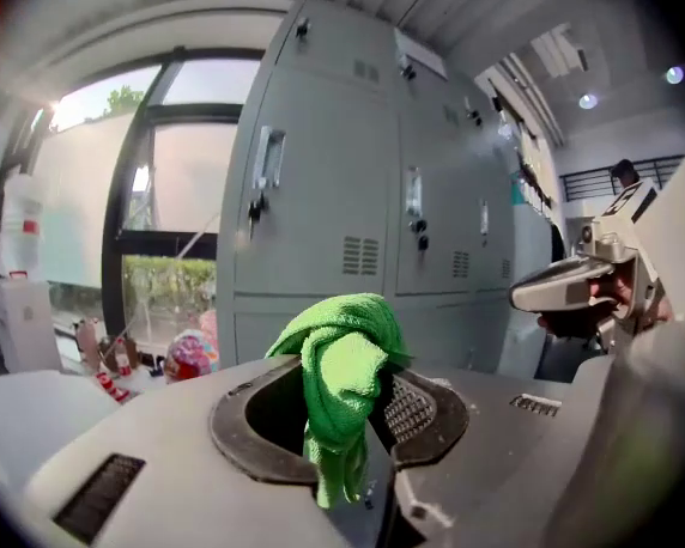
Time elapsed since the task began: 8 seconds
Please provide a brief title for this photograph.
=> Gripper View Beside a Locker Bank
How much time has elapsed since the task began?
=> A total of 8 seconds has elapsed since the task began.
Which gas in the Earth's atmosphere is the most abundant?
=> Nitrogen is the most abundant gas in the Earth's atmosphere.
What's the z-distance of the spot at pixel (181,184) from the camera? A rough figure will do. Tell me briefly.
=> The camera is 80 centimetres from the spot at pixel (181,184).
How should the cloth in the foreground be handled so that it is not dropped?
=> It should be gripped firmly through its thick, bunched portion and moved slowly so that the loose end does not snag.
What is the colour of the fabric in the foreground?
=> Bright green
